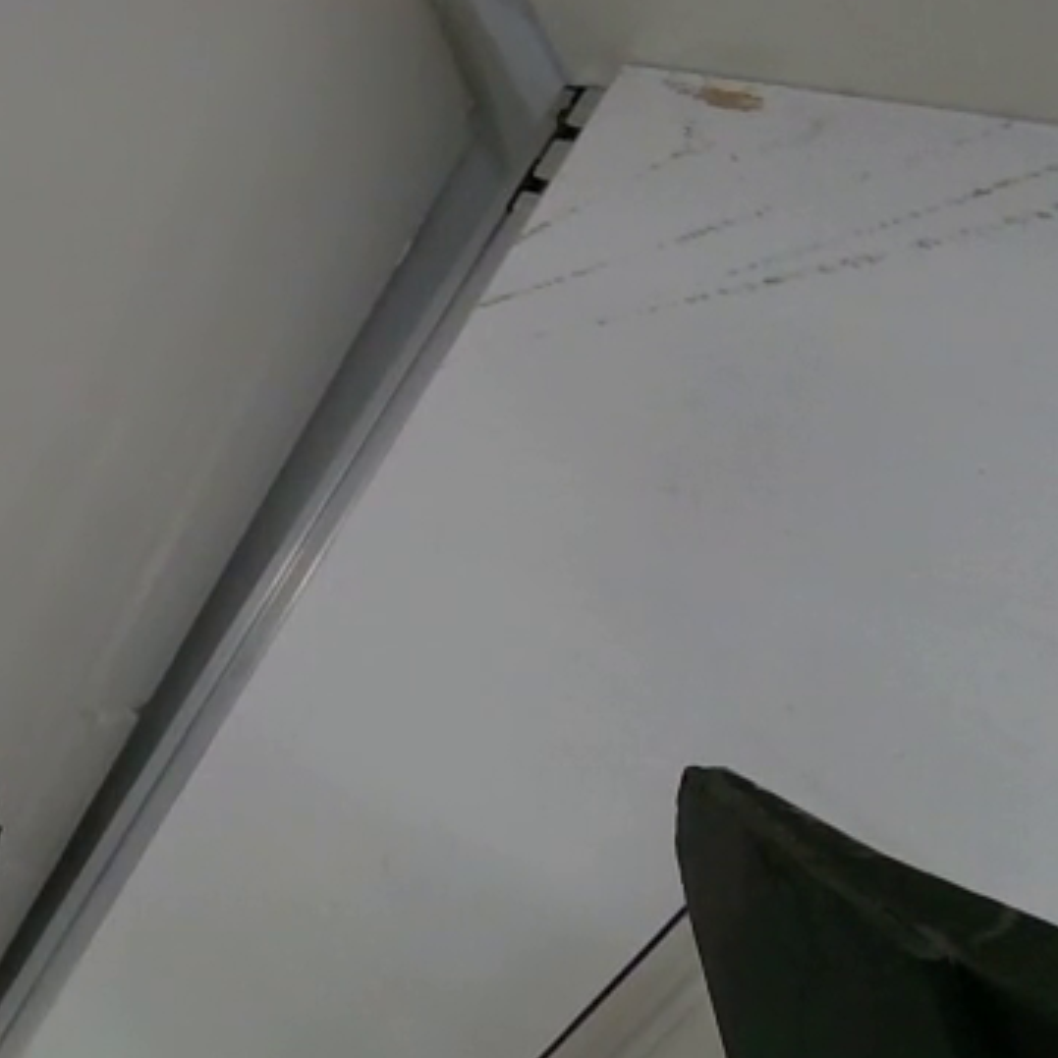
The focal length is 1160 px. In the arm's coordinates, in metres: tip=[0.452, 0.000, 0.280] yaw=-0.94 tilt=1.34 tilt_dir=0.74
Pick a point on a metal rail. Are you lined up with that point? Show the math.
Metal rail: at (278, 549)
Spot straight below the gripper: (711, 1020)
Error right in the picture ≈ -0.168 m
Error up in the picture ≈ 0.218 m
Picture right, in the arm's axes = (cos(yaw), sin(yaw)) = (cos(-0.94), sin(-0.94)) = (0.590, -0.808)
Picture up, in the arm's axes = (-sin(yaw), cos(yaw)) = (0.808, 0.590)
Move = error right × picture right + error up × picture up = -0.168 × (0.590, -0.808) + 0.218 × (0.808, 0.590) = (0.077, 0.264) m
Target = tip + move = (0.452, 0.000) + (0.077, 0.264) = (0.529, 0.264) m
Distance to move = √(0.077² + 0.264²) = 0.275 m
Lined up (within 0.02 m)? 0.275 ≥ 0.02, so no
